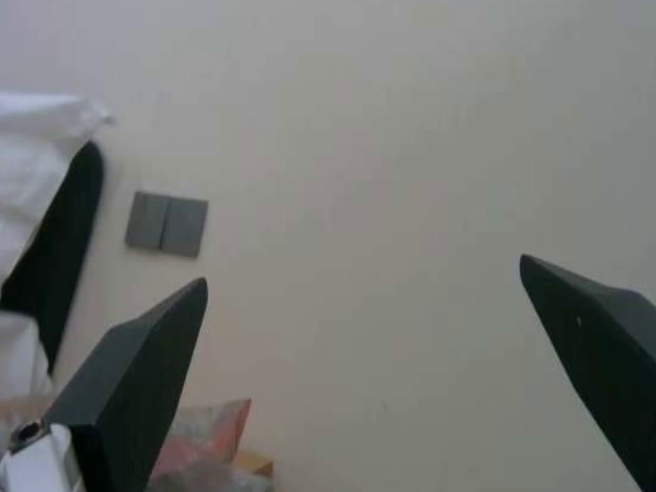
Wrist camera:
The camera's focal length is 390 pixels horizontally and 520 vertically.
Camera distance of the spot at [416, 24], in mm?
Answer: ~789 mm
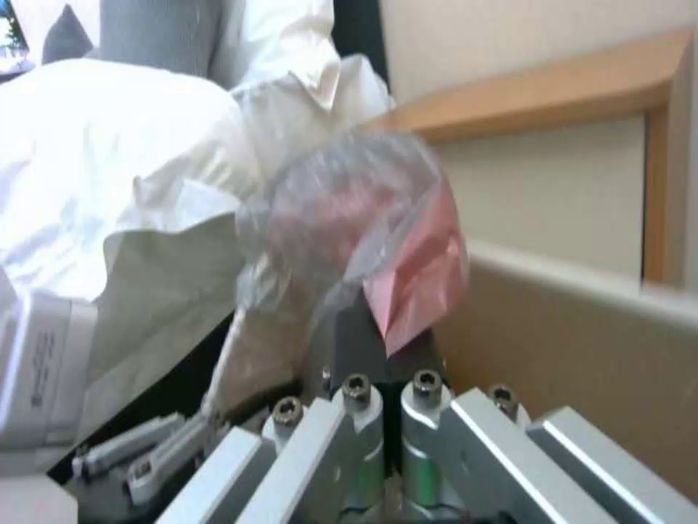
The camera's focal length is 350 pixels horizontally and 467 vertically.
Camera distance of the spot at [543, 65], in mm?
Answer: ~583 mm
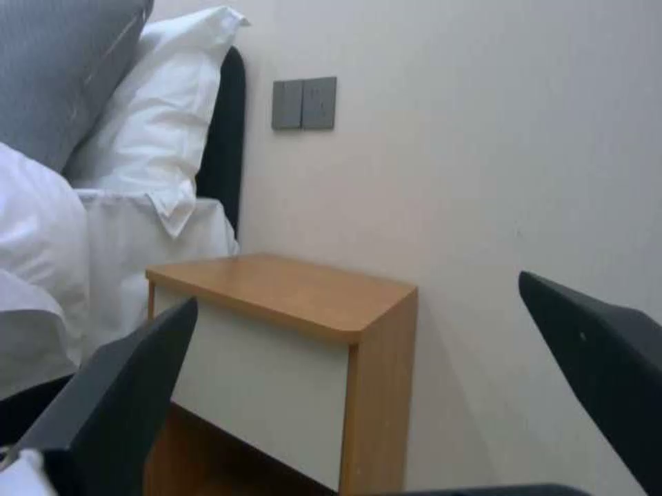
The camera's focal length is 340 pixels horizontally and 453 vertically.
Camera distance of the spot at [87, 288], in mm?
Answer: ~481 mm
